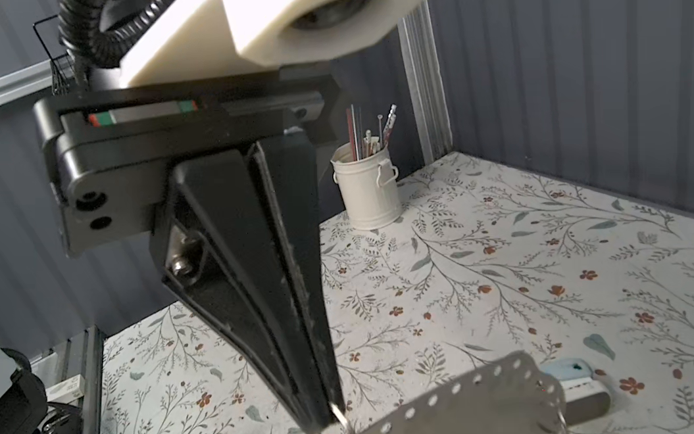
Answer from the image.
Q: Is the spot at 608,237 nearer than 100 cm to the camera or not?
A: yes
Q: Looking at this photo, what's the depth of the spot at 3,198 in centimeters? Leave out the unit.
A: 61.3
Q: Looking at this photo, would you say the spot at 362,351 is nearer to the camera than the spot at 610,191?
A: yes
Q: camera to the spot at 94,285 distance pls
(in centimeters) Leave out the unit.
A: 70.5
Q: Of the spot at 200,0 and the spot at 445,367, which is a longer way from the camera?
A: spot at 445,367
